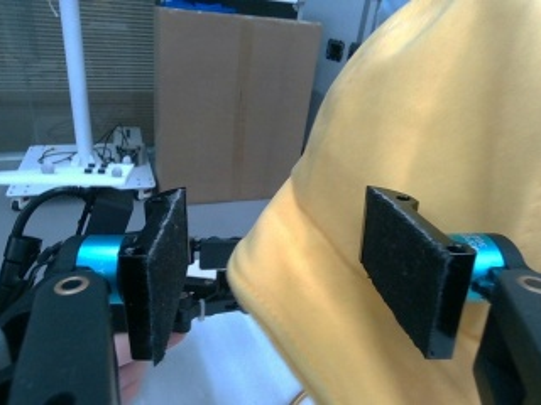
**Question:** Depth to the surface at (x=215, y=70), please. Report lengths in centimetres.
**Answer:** Around 158 cm

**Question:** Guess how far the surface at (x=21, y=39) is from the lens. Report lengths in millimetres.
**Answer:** Around 1828 mm

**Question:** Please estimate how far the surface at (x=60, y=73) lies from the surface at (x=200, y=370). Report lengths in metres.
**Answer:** Around 2.19 m

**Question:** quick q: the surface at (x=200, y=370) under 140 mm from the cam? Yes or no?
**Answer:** No

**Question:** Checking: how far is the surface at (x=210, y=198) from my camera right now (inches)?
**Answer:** Around 73 in

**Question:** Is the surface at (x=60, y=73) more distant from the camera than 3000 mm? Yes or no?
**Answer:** No

